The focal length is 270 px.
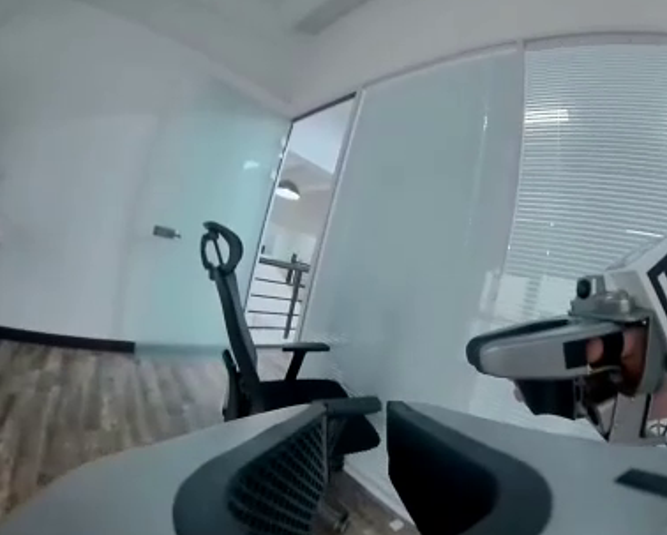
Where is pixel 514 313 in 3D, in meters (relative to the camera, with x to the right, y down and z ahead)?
(0.688, 0.174, 0.880)

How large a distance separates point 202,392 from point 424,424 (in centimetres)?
203.5

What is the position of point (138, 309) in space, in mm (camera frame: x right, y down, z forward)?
(-1567, 329, 1883)

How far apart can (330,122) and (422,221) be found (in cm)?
152.0

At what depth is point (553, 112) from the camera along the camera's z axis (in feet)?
2.751

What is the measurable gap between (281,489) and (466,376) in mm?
1113

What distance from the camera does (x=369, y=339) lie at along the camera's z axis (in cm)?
134.6

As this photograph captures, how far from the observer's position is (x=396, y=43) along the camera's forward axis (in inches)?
60.93

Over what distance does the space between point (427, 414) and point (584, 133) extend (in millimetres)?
1303

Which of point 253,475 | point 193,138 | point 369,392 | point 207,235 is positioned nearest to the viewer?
point 253,475

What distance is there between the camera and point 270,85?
2300 millimetres

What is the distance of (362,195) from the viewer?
1568 mm

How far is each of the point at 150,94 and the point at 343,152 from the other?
1578mm

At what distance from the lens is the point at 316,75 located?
87.31 inches

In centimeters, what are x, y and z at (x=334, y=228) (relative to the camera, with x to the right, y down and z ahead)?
(0.5, -24.9, 169.0)

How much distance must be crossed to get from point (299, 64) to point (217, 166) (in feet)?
4.795

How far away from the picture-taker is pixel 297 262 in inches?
107.98

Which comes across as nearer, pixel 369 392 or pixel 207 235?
pixel 207 235

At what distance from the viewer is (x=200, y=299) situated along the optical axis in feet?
7.187

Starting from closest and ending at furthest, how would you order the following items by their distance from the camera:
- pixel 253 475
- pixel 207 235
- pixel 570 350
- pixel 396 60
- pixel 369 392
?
pixel 253 475 < pixel 570 350 < pixel 207 235 < pixel 369 392 < pixel 396 60

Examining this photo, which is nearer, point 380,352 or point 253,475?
point 253,475

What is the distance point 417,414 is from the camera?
0.094 metres

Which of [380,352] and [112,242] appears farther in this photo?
[112,242]
